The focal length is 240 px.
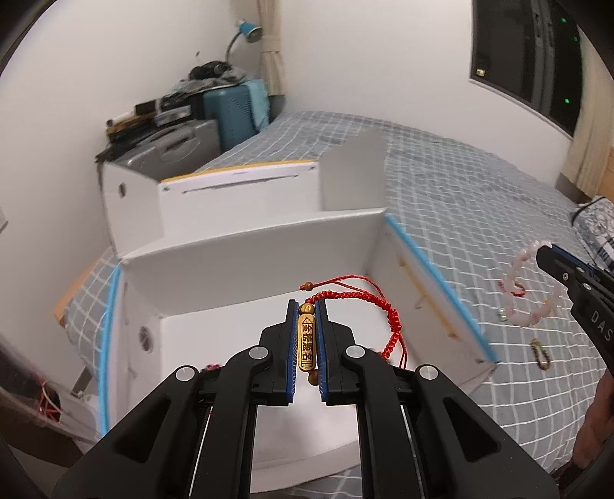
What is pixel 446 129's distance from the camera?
940 mm

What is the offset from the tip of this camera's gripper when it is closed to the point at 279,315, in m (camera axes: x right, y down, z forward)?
(-0.035, 0.051, 0.182)

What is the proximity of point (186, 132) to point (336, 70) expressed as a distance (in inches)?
31.82

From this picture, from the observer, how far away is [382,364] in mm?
69

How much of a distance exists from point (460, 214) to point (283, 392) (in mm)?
695

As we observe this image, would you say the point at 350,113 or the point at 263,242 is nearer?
the point at 263,242

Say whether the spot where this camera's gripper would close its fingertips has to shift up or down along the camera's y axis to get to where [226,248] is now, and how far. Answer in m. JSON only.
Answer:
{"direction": "up", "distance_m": 0.039}

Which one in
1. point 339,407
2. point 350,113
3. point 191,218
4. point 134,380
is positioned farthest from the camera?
point 350,113

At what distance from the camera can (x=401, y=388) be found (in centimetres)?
6.3

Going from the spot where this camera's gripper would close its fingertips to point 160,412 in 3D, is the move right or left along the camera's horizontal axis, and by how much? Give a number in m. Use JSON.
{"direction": "left", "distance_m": 0.041}

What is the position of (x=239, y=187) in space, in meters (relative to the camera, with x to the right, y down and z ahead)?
(-0.134, -0.130, 0.453)

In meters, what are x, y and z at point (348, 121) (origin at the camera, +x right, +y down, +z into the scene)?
(0.211, -0.639, 1.014)

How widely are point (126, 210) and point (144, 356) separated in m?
0.189

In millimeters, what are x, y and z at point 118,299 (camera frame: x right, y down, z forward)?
(-193, 49, 184)

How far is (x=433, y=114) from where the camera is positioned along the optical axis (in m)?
0.916

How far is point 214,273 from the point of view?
10.62 inches

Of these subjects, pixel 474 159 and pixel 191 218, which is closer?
pixel 191 218

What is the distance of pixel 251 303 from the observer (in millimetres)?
324

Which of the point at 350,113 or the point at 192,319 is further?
the point at 350,113

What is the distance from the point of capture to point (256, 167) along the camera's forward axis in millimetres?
457

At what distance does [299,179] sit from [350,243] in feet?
0.784

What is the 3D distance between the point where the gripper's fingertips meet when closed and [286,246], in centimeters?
15.6

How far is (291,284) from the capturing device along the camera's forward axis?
1.086 ft

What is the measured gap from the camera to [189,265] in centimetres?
24.8

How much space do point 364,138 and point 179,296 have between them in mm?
343

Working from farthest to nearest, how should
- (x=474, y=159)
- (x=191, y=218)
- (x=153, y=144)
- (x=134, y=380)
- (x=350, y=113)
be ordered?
1. (x=350, y=113)
2. (x=474, y=159)
3. (x=153, y=144)
4. (x=191, y=218)
5. (x=134, y=380)

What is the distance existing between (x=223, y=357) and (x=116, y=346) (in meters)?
0.139
